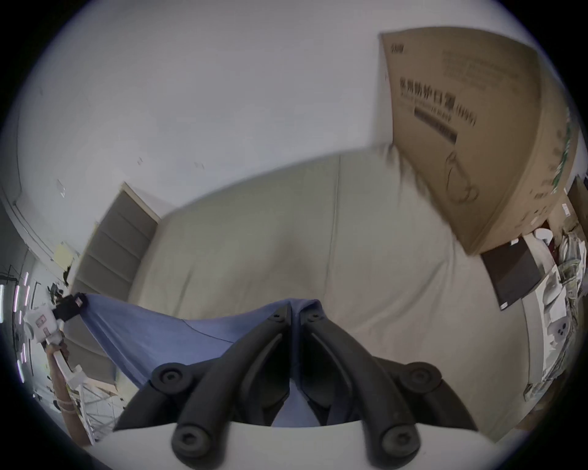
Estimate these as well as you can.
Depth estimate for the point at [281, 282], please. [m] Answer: It's roughly 0.433m from the lens.
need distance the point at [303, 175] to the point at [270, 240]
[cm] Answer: It's about 31.7cm.
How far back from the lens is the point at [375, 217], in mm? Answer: Roughly 454mm from the viewpoint.
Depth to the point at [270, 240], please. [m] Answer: Approximately 0.524m.
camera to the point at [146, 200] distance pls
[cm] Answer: Its depth is about 87.9cm.
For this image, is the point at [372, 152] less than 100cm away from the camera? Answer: Yep.
